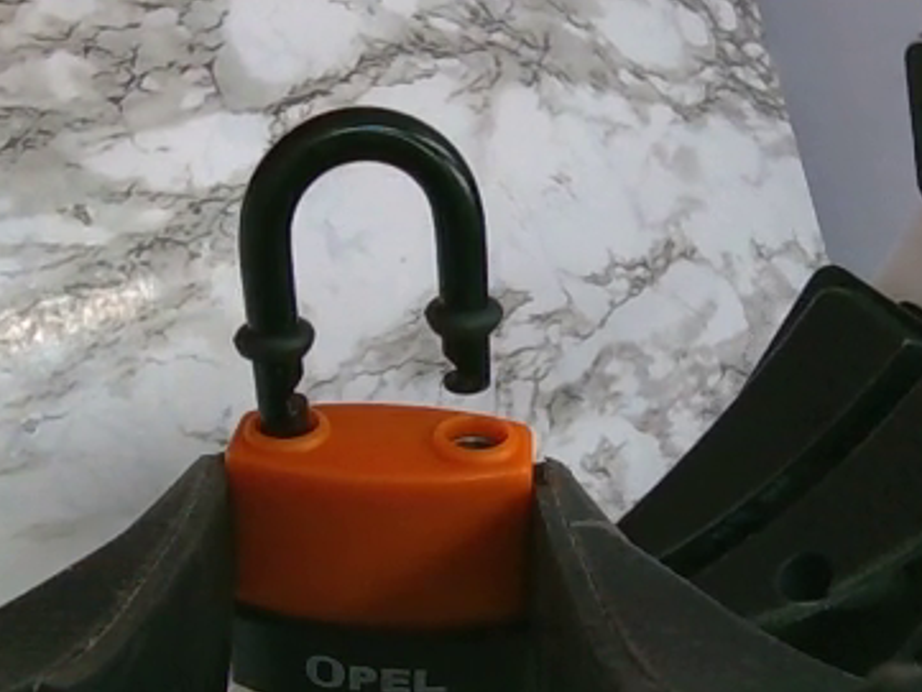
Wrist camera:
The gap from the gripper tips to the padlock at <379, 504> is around 1.9 centimetres.
